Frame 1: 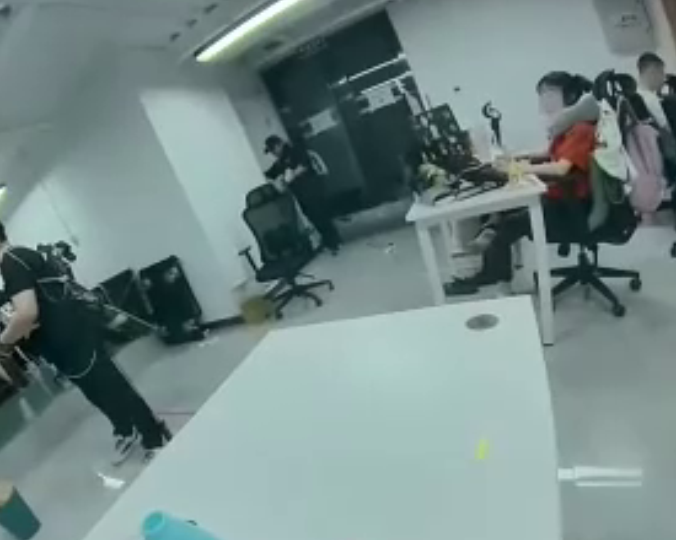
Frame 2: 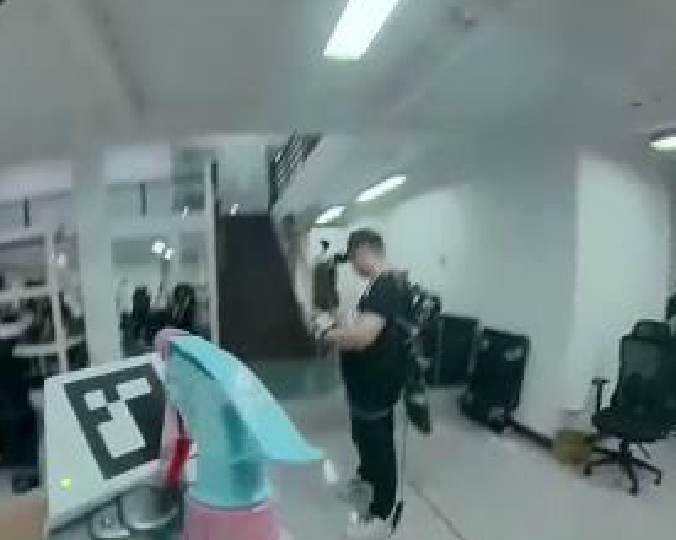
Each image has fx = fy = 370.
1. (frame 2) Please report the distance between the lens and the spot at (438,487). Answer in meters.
2.36 metres
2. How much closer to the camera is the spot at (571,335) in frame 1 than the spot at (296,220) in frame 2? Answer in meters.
3.55 metres
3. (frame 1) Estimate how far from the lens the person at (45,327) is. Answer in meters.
1.47 metres
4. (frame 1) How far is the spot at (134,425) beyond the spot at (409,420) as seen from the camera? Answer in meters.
1.25 metres
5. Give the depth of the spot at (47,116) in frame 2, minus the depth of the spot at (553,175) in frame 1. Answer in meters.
0.63 metres
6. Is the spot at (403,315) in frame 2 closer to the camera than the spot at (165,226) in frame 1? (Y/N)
Y
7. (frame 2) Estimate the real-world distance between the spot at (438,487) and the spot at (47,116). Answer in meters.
4.28 metres
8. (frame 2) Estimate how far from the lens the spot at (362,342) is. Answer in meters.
1.75 metres
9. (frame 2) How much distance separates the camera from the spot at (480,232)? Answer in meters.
4.15 metres
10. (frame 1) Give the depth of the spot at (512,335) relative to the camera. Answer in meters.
0.61 metres
